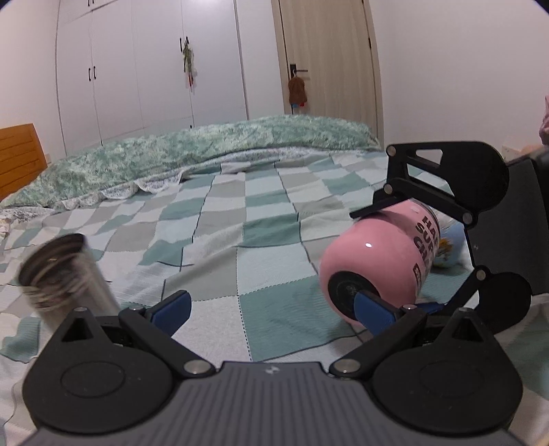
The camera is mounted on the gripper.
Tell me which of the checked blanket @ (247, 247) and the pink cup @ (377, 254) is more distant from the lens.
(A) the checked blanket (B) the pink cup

(A) the checked blanket

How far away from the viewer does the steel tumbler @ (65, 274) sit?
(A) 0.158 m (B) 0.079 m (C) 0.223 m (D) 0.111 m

(D) 0.111 m

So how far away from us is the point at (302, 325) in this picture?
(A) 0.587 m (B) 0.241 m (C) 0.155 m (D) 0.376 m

(B) 0.241 m

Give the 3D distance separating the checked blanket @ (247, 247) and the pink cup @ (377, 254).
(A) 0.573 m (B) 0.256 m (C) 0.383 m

(B) 0.256 m

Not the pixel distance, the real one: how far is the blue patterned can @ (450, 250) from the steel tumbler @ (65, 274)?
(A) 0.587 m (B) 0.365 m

(B) 0.365 m

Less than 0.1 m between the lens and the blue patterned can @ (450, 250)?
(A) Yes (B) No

(B) No

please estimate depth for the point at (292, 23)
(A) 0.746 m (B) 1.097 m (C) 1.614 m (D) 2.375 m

(C) 1.614 m

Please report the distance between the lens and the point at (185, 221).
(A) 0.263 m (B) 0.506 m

(B) 0.506 m

